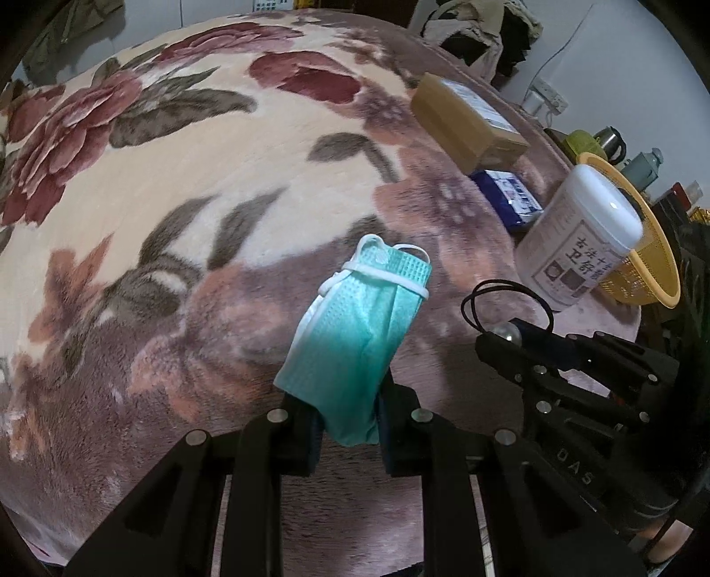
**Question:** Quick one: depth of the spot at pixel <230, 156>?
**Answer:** about 9.7 in

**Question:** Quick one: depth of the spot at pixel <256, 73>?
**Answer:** about 13.1 in

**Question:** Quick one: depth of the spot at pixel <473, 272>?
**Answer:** about 9.8 in

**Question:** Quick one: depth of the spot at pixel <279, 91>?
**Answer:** about 11.8 in

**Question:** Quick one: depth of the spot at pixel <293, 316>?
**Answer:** about 8.4 in

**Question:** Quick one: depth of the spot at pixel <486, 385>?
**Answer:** about 8.1 in

